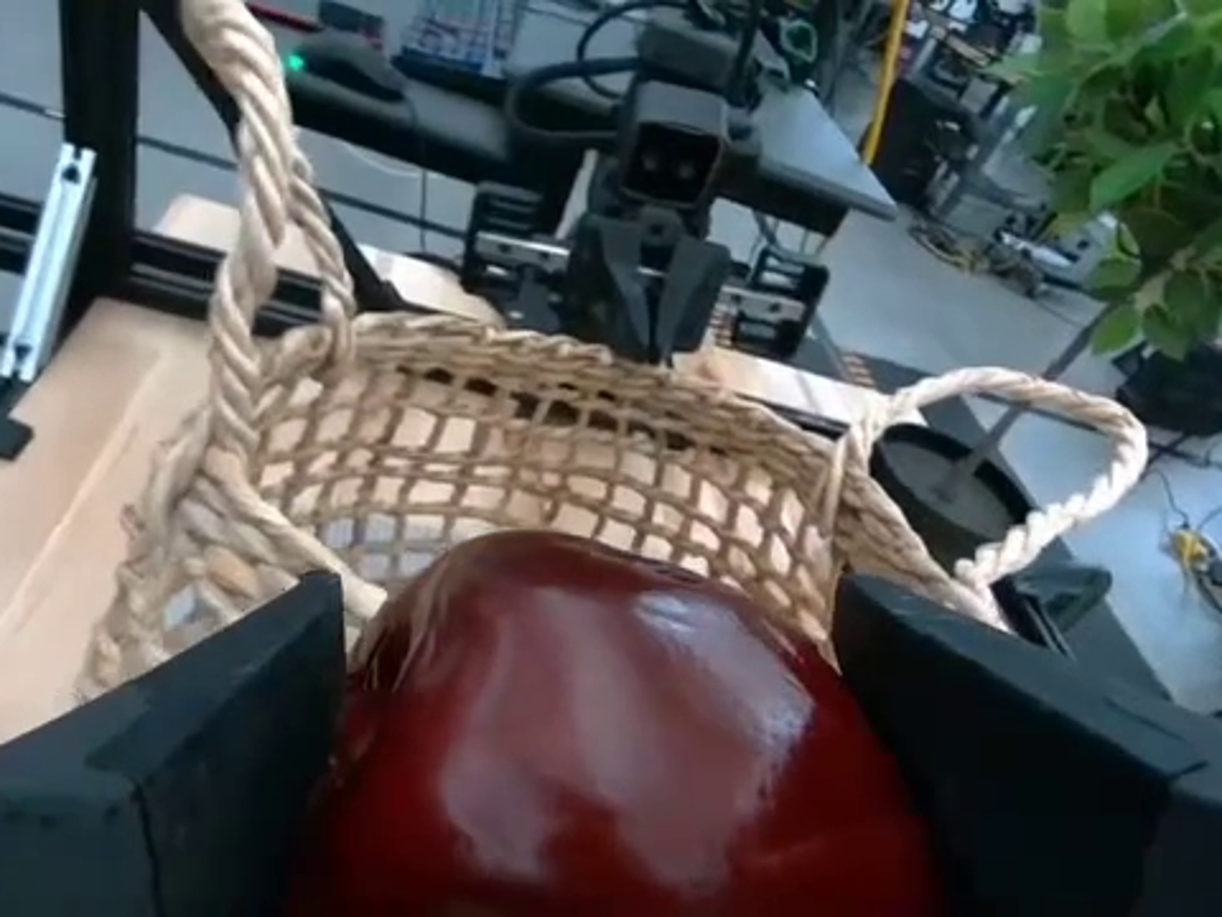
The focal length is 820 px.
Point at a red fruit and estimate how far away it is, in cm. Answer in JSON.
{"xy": [612, 755], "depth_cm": 7.5}
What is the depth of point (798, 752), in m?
0.079
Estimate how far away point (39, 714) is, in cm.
36.6
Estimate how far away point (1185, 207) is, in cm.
41.6
